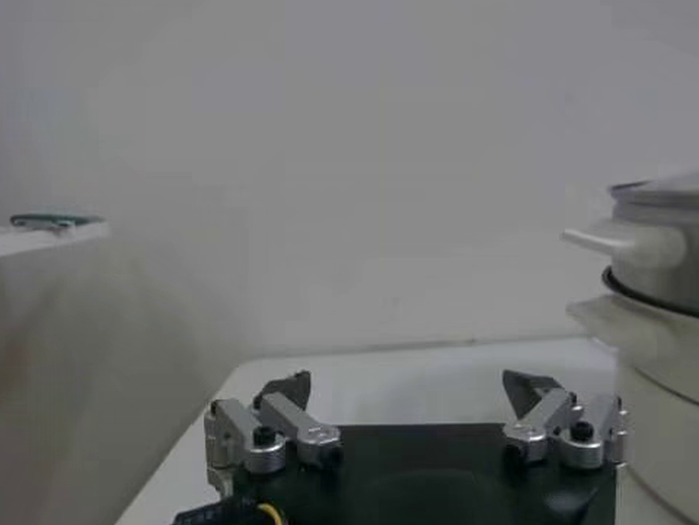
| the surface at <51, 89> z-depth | 26.0 inches. |
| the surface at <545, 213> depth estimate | 24.9 inches. |
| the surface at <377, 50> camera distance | 24.2 inches. |
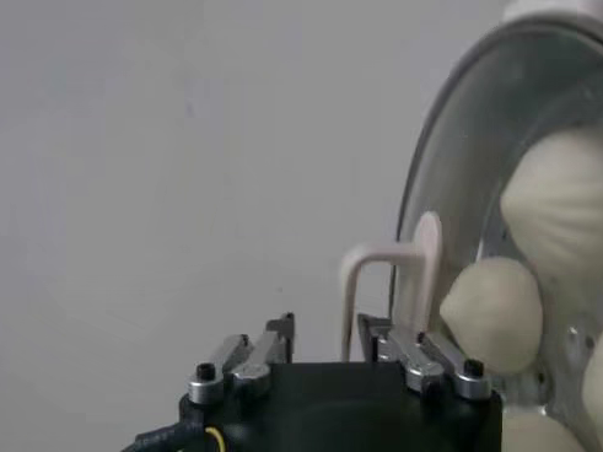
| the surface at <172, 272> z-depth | 21.0 inches. |
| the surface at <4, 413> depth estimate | 22.1 inches. |
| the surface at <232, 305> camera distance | 21.3 inches. |
